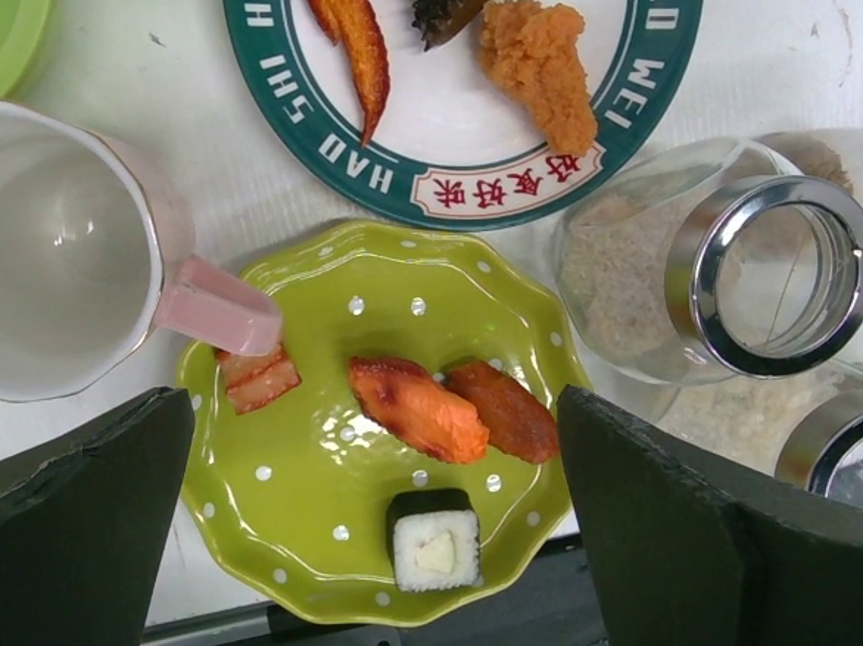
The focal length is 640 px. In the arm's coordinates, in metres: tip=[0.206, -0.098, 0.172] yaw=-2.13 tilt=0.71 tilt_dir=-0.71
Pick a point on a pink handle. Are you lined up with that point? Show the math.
Pink handle: at (215, 309)
Where the gripper would land if lowered straight down: (334, 308)
Error right in the picture: about -0.042 m
Error up in the picture: about 0.014 m
Picture right, in the arm's axes = (cos(yaw), sin(yaw)) = (cos(-2.13), sin(-2.13)) = (-0.531, -0.848)
Picture up, in the arm's axes = (-sin(yaw), cos(yaw)) = (0.848, -0.531)
Move = error right * picture right + error up * picture up = -0.042 * (-0.531, -0.848) + 0.014 * (0.848, -0.531) = (0.034, 0.028) m
Goal = tip + move = (0.206, -0.098) + (0.034, 0.028) = (0.240, -0.070) m
Length of the move = sqrt(0.034^2 + 0.028^2) = 0.044 m
Lined up (within 0.02 m)? 0.044 >= 0.02, so no
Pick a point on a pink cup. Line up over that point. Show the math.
Pink cup: at (16, 224)
Where the gripper would land if lowered straight down: (334, 308)
Error right in the picture: about -0.123 m
Error up in the picture: about 0.039 m
Picture right, in the arm's axes = (cos(yaw), sin(yaw)) = (cos(-2.13), sin(-2.13)) = (-0.531, -0.848)
Picture up, in the arm's axes = (-sin(yaw), cos(yaw)) = (0.848, -0.531)
Move = error right * picture right + error up * picture up = -0.123 * (-0.531, -0.848) + 0.039 * (0.848, -0.531) = (0.098, 0.084) m
Goal = tip + move = (0.206, -0.098) + (0.098, 0.084) = (0.304, -0.014) m
Length of the move = sqrt(0.098^2 + 0.084^2) = 0.129 m
Lined up before the move (within 0.02 m)? 0.129 >= 0.02, so no
